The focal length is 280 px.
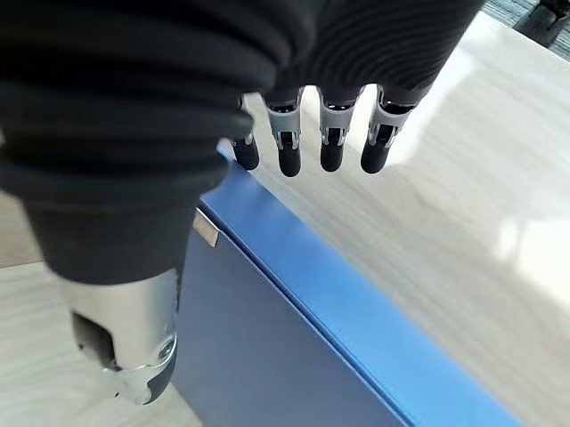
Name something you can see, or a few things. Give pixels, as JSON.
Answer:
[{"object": "pale wooden shelf", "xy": [454, 197]}, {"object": "blue folder", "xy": [294, 330]}]

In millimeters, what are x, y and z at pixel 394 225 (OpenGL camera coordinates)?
(101, 1, -233)

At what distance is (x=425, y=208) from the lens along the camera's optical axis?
8.78 inches

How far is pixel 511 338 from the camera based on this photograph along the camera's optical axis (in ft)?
0.687

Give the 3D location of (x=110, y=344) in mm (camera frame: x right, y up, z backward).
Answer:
(-40, -29, -70)

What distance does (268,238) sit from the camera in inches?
5.57

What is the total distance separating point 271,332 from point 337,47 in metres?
0.131

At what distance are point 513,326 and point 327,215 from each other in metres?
0.160

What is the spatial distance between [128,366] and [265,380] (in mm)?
124

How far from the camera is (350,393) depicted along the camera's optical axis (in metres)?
0.125

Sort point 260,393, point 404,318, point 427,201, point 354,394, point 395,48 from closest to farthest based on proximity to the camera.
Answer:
point 395,48
point 354,394
point 404,318
point 260,393
point 427,201

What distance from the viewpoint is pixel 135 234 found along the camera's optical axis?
0.176ft

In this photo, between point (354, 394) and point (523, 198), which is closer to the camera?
point (354, 394)

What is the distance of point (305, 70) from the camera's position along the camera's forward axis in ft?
0.252

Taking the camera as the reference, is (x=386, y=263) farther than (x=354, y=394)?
Yes

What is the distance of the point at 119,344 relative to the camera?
7.1 cm

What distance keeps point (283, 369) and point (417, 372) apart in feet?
0.232

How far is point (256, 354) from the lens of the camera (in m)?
0.173
